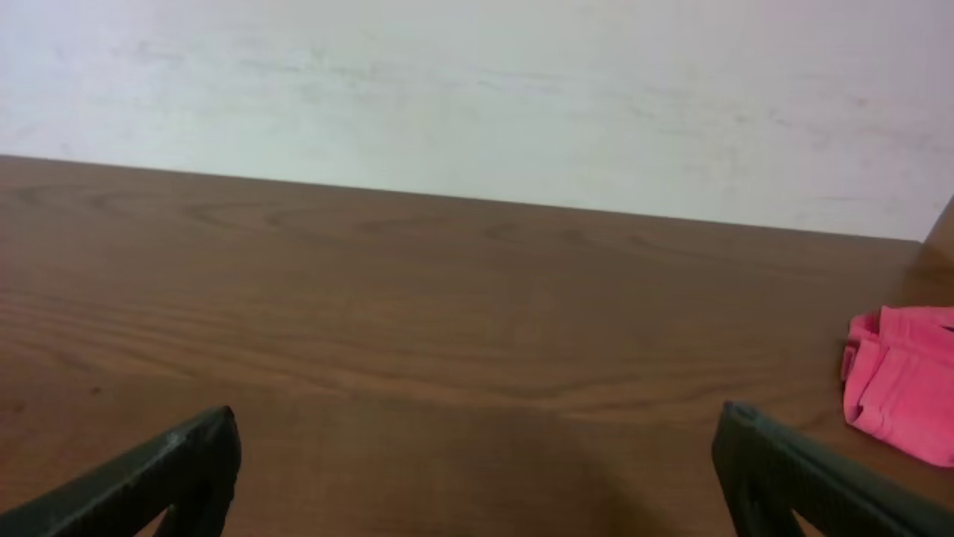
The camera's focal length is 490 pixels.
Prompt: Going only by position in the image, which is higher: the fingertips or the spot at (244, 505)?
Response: the fingertips

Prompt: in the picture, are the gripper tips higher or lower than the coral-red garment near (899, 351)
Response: lower

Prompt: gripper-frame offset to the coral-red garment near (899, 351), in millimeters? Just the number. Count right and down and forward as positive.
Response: +318, +136, +231

